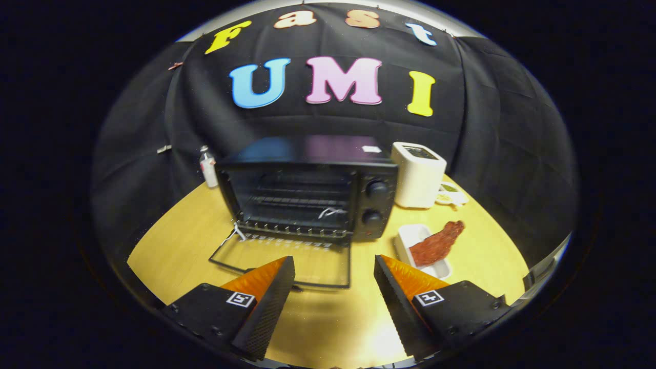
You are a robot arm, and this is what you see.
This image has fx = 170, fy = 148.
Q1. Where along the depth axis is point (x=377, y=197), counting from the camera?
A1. 26.9 centimetres

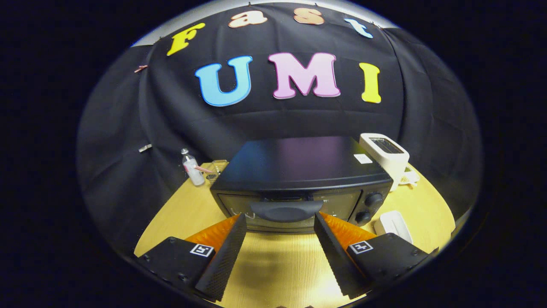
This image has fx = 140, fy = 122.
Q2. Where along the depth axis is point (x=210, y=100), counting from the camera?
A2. 67.6 centimetres

